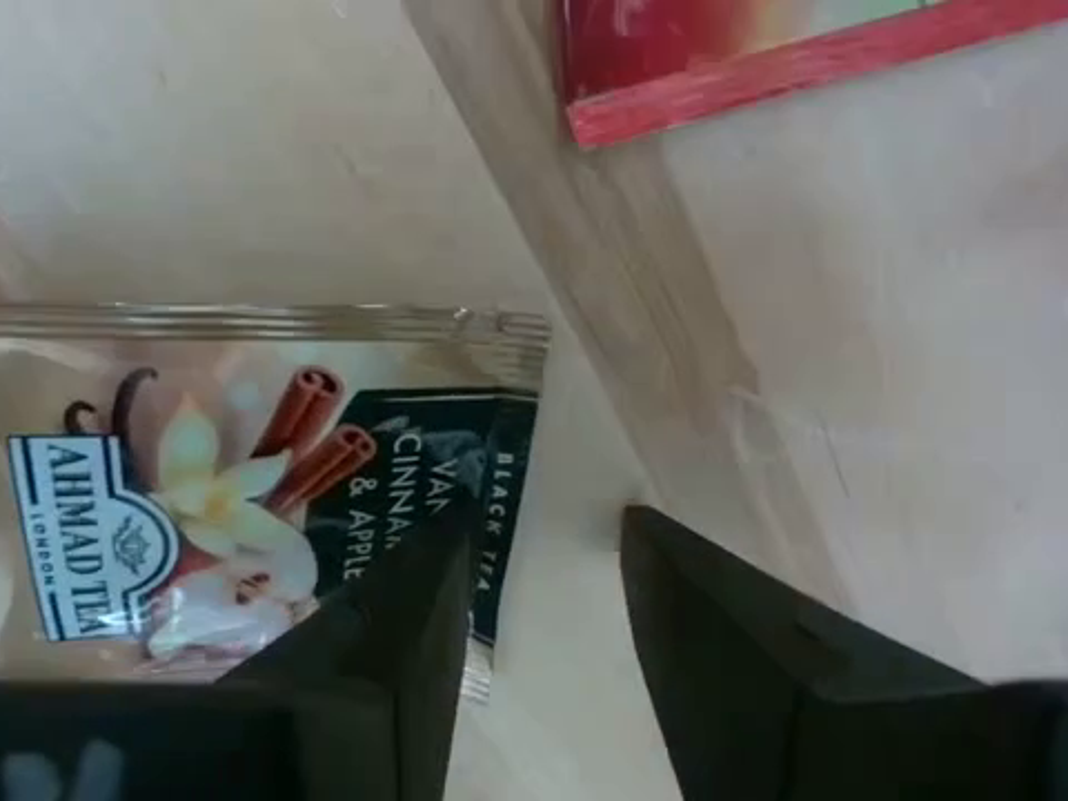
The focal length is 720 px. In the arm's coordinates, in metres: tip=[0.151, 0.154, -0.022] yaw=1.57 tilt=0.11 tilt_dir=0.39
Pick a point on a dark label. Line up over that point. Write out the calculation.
Dark label: pixel (452, 466)
Spot straight below the gripper: (542, 529)
Error right in the picture ≈ -0.014 m
Error up in the picture ≈ 0.019 m
Picture right, in the arm's axes = (cos(yaw), sin(yaw)) = (cos(1.57), sin(1.57)) = (0.001, 1.000)
Picture up, in the arm's axes = (-sin(yaw), cos(yaw)) = (-1.000, 0.001)
Move = error right × picture right + error up × picture up = -0.014 × (0.001, 1.000) + 0.019 × (-1.000, 0.001) = (-0.019, -0.014) m
Goal = tip + move = (0.151, 0.154) + (-0.019, -0.014) = (0.132, 0.140) m
Length of the move = √((-0.019)² + (-0.014)²) = 0.024 m
Already lined up (within 0.02 m)? 0.024 ≥ 0.02, so no
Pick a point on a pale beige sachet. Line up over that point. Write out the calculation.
Pale beige sachet: pixel (183, 481)
Spot straight below the gripper: (542, 529)
Error right in the picture ≈ -0.045 m
Error up in the picture ≈ 0.020 m
Picture right, in the arm's axes = (cos(yaw), sin(yaw)) = (cos(1.57), sin(1.57)) = (0.001, 1.000)
Picture up, in the arm's axes = (-sin(yaw), cos(yaw)) = (-1.000, 0.001)
Move = error right × picture right + error up × picture up = -0.045 × (0.001, 1.000) + 0.020 × (-1.000, 0.001) = (-0.020, -0.045) m
Goal = tip + move = (0.151, 0.154) + (-0.020, -0.045) = (0.131, 0.109) m
Length of the move = √((-0.020)² + (-0.045)²) = 0.049 m
Already lined up (within 0.02 m)? 0.049 ≥ 0.02, so no
